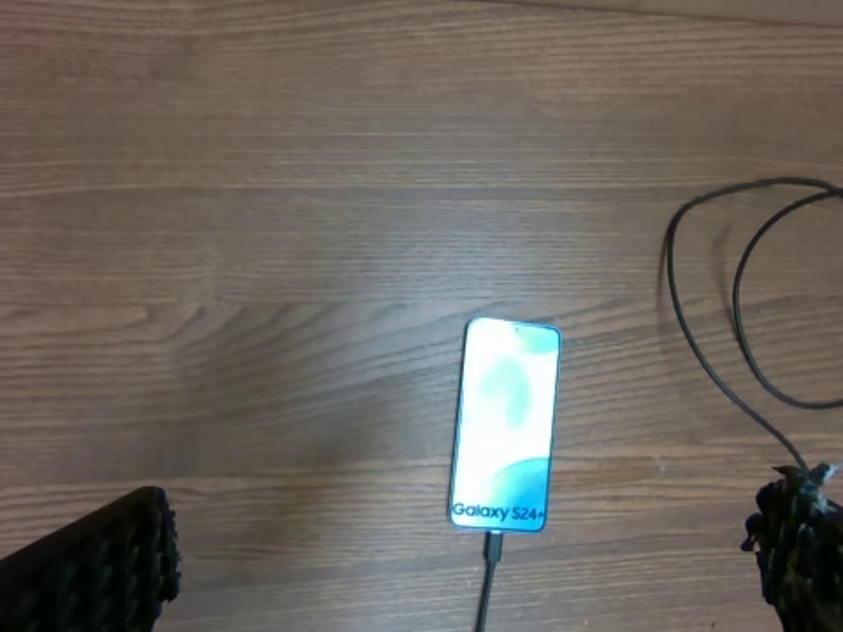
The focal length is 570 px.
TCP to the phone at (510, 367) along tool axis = 31.1 centimetres
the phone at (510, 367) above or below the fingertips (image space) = above
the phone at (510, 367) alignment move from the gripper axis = right by 4.6 centimetres, down by 15.9 centimetres
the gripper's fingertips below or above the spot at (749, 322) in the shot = below
